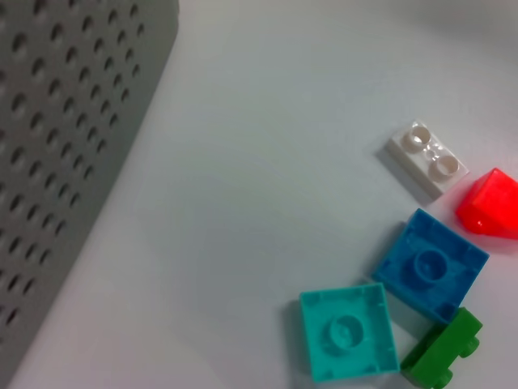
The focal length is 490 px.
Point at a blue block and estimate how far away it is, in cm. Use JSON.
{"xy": [350, 339], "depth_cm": 18.2}
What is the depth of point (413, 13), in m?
0.226
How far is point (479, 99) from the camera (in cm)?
21.5
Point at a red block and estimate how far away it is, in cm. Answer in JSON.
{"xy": [488, 211], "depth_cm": 18.7}
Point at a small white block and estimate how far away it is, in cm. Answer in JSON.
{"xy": [434, 166], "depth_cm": 19.5}
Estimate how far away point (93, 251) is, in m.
0.196
